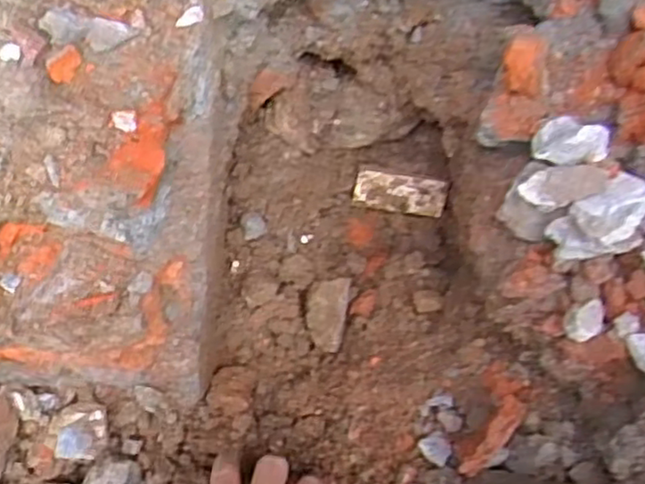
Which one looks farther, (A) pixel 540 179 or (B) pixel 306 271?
(B) pixel 306 271

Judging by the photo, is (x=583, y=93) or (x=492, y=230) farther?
(x=492, y=230)

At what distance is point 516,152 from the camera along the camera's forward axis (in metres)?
0.464

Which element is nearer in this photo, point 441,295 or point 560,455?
point 560,455

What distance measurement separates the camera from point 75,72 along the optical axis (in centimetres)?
43.4

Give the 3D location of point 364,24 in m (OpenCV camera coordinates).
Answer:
(0.032, -0.165, 0.521)

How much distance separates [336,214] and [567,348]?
242 millimetres

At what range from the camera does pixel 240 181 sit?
555 mm

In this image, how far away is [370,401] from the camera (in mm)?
536

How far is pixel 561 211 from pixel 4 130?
0.347 meters

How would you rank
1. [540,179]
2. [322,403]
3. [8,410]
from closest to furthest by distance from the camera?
1. [540,179]
2. [8,410]
3. [322,403]

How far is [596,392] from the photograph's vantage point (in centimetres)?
43.4

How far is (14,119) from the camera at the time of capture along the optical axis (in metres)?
0.421

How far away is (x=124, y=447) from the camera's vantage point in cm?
50.4

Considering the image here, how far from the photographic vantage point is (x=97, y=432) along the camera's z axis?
477 mm

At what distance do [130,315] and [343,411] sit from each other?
189 millimetres

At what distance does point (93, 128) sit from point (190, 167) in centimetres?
7.5

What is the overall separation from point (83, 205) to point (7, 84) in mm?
87

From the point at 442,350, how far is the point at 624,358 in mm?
151

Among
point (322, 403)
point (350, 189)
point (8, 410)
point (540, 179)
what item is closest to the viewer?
point (540, 179)

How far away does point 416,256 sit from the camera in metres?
0.596

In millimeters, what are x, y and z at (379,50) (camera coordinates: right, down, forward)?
(44, -148, 531)

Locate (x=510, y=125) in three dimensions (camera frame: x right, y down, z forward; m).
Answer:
(0.120, -0.075, 0.439)
